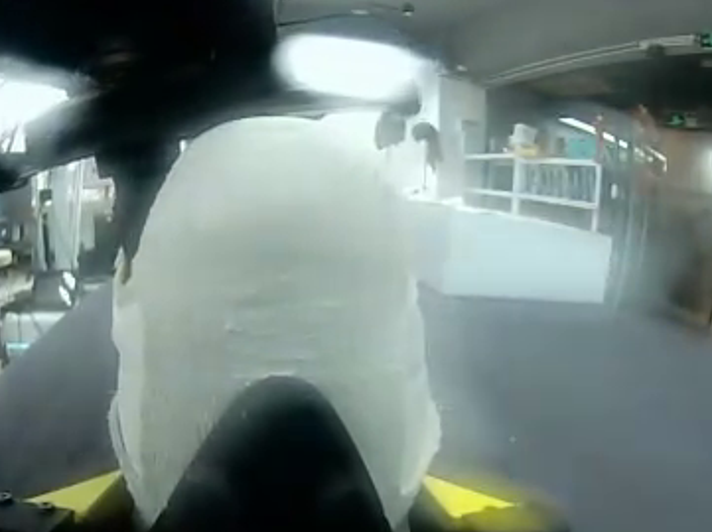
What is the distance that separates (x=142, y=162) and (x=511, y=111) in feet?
19.257

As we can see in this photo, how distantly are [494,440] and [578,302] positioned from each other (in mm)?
421

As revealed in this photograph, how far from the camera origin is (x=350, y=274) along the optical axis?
0.278 ft

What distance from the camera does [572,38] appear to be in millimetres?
3351

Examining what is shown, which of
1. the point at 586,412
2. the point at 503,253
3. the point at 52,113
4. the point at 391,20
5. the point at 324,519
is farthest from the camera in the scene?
the point at 391,20

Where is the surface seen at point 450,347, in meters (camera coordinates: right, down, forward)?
(0.072, 0.058, 0.302)

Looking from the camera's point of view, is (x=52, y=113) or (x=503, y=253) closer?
(x=52, y=113)

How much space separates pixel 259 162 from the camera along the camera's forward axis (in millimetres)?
82

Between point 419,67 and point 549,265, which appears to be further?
point 419,67

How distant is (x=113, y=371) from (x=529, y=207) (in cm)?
430.6

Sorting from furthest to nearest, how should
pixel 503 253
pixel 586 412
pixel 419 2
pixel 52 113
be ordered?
pixel 419 2 > pixel 503 253 > pixel 586 412 > pixel 52 113

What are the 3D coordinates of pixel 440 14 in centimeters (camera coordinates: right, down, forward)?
(120.0, -316.4, 449.4)

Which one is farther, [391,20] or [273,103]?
[391,20]

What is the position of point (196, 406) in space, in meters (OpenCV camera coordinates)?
(-0.032, 0.028, 0.076)

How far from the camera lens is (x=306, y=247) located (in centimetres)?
8.3

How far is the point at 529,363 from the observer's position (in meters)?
0.285

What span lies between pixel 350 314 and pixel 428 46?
574.2 cm

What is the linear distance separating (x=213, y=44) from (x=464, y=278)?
415mm

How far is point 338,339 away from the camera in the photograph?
0.082m

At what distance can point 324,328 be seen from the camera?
0.082 meters

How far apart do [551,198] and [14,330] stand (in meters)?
4.160

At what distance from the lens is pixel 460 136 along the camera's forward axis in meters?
5.199

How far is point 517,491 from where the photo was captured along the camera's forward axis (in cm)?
14.4
